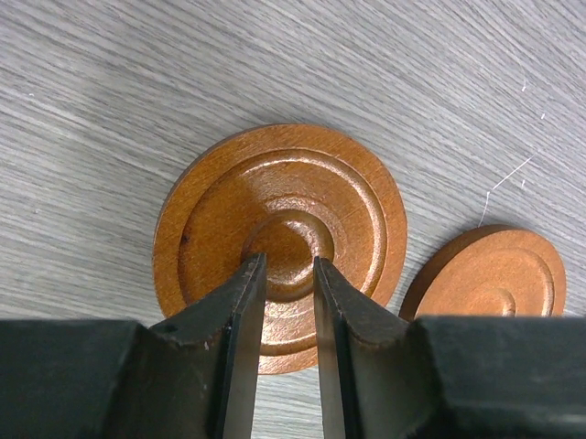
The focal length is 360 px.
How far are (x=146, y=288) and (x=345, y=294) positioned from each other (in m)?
0.09

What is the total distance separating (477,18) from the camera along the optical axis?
0.517ft

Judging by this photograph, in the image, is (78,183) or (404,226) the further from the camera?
(404,226)

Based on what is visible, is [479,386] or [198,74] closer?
[479,386]

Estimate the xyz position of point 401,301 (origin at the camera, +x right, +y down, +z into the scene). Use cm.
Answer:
(5.6, 4.2, 18.5)

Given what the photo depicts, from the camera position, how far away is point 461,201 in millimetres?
181

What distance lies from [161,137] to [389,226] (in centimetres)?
10.0

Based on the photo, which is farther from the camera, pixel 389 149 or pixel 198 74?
pixel 389 149

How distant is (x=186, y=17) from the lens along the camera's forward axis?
12.3 cm

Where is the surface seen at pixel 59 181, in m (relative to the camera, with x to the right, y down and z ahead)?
(-0.081, -0.014, 0.123)

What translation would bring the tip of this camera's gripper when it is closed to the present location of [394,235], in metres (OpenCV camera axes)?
(0.047, -0.010, 0.011)

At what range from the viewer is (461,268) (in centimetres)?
17.9

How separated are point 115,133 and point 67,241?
4.3 cm

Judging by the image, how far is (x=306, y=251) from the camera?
0.15 m

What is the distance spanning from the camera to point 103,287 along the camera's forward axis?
137 mm

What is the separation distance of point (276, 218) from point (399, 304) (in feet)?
0.28

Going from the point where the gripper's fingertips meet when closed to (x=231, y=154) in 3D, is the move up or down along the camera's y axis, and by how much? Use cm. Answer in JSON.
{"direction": "up", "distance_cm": 4.1}

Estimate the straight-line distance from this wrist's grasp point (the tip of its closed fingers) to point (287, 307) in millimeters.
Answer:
22

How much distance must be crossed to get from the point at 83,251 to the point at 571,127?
245mm

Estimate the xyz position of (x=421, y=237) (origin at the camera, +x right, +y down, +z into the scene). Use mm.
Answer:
(64, 8, 179)

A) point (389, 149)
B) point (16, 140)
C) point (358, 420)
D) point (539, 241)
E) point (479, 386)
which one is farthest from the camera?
point (539, 241)

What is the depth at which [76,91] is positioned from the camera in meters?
0.12

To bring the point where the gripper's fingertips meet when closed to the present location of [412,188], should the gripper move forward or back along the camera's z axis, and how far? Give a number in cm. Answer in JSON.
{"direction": "forward", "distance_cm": 2.0}

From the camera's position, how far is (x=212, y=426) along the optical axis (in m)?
0.07

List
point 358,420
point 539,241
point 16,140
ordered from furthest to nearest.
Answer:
1. point 539,241
2. point 16,140
3. point 358,420

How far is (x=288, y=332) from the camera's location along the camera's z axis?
0.16 metres

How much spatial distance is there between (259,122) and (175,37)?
0.04 meters
